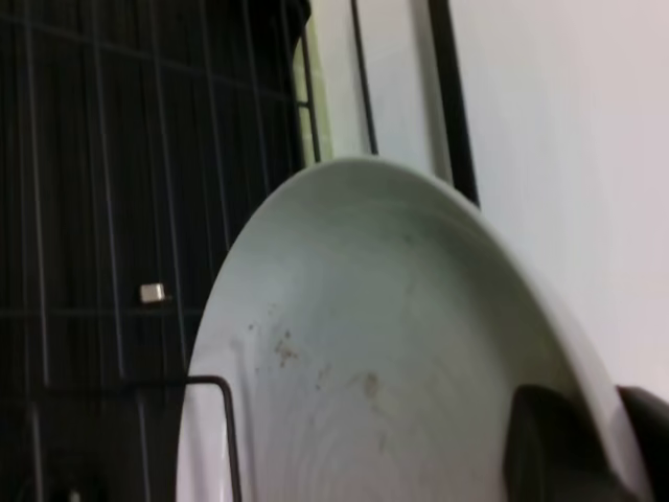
Estimate the real-world distance between the spot at pixel <263, 172> and the spot at pixel <77, 61>.
A. 113mm
B. 242mm
-> A. 113mm
Say which is nearer to the lens: the spot at pixel <181, 284> or the spot at pixel <309, 123>.
A. the spot at pixel <309, 123>
B. the spot at pixel <181, 284>
-> B. the spot at pixel <181, 284>
need distance the spot at pixel <181, 284> to the spot at pixel <309, 123>
A. 284mm
B. 137mm
-> B. 137mm
